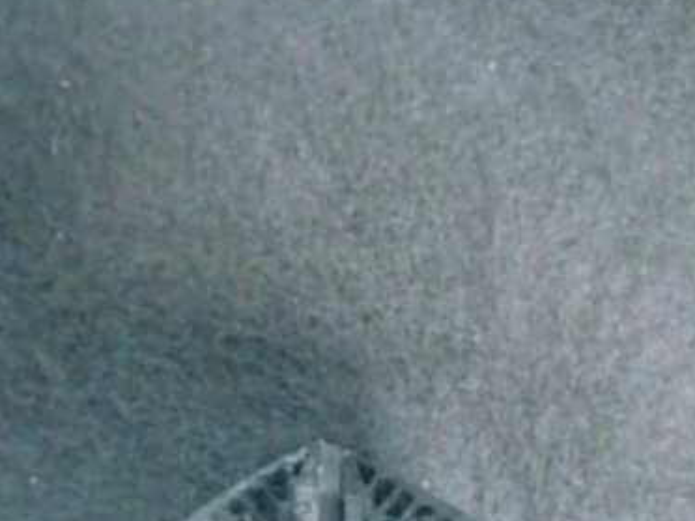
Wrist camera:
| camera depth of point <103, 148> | 130 millimetres |
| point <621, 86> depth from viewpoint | 131 millimetres |
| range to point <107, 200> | 130 millimetres |
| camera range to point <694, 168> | 130 millimetres |
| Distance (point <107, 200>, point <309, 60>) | 37 millimetres |
